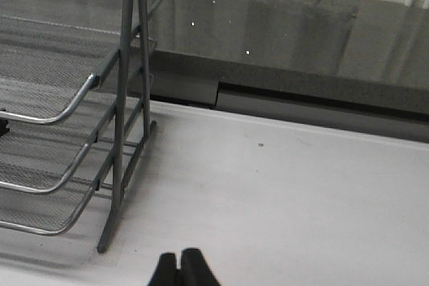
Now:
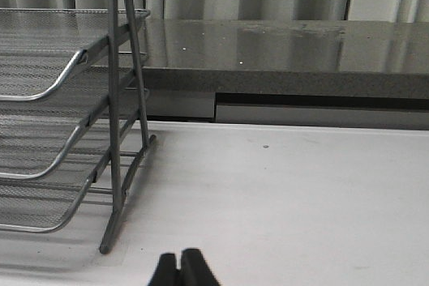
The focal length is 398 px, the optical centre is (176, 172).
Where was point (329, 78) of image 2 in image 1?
[331, 82]
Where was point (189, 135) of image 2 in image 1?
[188, 123]
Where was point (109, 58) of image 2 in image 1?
[120, 68]
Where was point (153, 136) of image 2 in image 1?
[154, 122]
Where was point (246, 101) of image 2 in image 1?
[247, 92]
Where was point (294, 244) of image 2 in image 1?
[273, 258]
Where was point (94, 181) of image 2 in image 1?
[97, 187]
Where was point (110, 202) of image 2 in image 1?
[110, 197]
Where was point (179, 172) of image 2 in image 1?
[176, 167]
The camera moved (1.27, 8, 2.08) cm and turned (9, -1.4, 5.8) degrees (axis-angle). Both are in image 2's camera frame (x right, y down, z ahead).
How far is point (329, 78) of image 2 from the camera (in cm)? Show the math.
Match in image 1: (331, 82)
Lens distortion: small
With the camera's turn undone = (331, 82) rotated by (-9, 1.4, -5.8) degrees = (332, 130)
Shift in y = 130 - 78 = 52 px
Pixels from centre = 130 - 172 = -42 px
Depth = (focal length × move down - pixels from centre × move ahead) / shift = (398 × 8 - (-42) × 2.08) / 52 = (3184 - (-87.36)) / 52 = 3271.36 / 52 = 62.9 cm
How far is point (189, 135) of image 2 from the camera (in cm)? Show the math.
Match in image 1: (188, 123)
Lens distortion: small
With the camera's turn undone = (188, 123) rotated by (-9, 1.4, -5.8) degrees = (196, 184)
Shift in y = 184 - 135 = 49 px
Pixels from centre = 184 - 172 = 12 px
Depth = (focal length × move down - pixels from centre × move ahead) / shift = (398 × 8 - 12 × 2.08) / 49 = (3184 - 24.96) / 49 = 3159.04 / 49 = 64.5 cm
